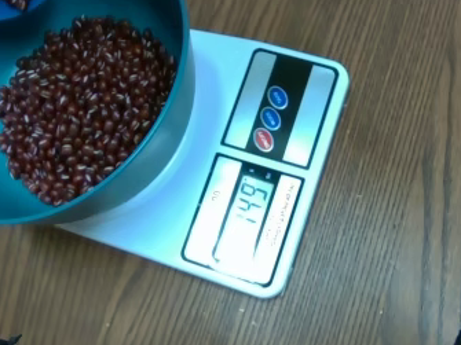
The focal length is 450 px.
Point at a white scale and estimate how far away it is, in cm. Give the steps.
Pixel: (213, 221)
Edge pixels: (170, 266), (245, 40)
Span in the image = √((245 − 170)² + (266 − 40)²) = 238 px
Real span ≈ 15.0 cm
Depth = focal length × real span ÷ span in the image = 450 × 15.0 ÷ 238 = 28.4 cm
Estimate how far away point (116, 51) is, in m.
0.266
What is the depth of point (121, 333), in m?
0.281
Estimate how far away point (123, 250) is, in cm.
29.5
